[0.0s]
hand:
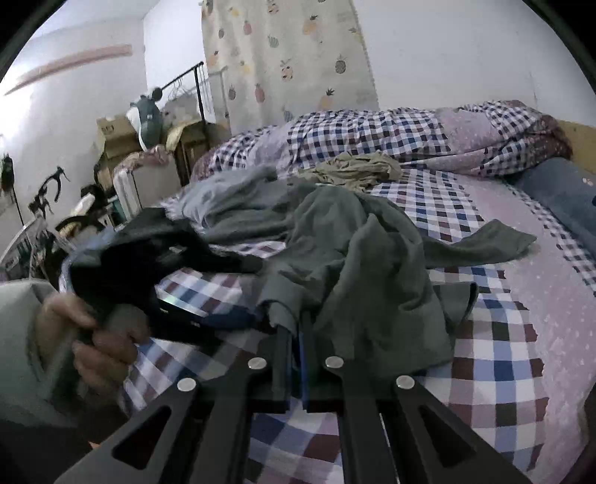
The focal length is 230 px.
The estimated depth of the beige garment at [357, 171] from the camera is 65 cm.
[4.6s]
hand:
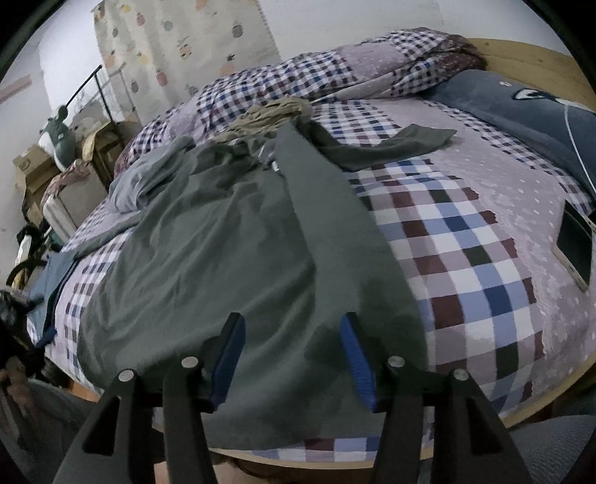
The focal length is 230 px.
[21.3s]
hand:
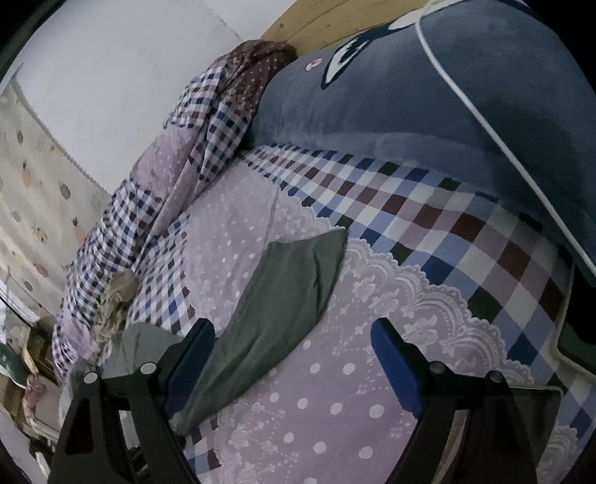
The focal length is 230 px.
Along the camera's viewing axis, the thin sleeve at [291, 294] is 25 cm out.
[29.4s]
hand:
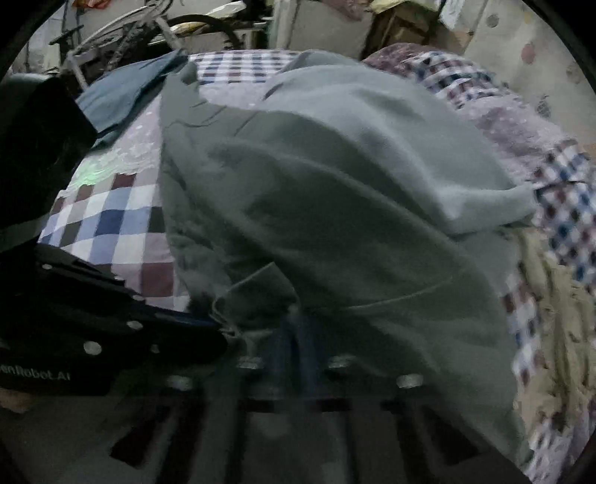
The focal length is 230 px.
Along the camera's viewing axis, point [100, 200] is 18 cm out.
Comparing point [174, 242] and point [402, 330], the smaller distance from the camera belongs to point [402, 330].
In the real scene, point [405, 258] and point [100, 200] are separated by 29 cm, point to point.
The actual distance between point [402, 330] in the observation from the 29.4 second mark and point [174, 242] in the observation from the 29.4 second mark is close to 18 cm.
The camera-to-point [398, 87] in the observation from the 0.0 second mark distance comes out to 93 cm.
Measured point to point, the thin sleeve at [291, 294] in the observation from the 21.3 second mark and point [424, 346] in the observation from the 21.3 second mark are 15 cm apart.
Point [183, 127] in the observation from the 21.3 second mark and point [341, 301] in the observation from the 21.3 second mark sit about 70 cm from each other.
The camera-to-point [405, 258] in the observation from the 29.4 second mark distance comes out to 12 cm.
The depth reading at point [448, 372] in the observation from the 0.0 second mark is 15 cm.
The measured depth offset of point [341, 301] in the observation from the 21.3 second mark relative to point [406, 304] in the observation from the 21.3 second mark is 6 cm.
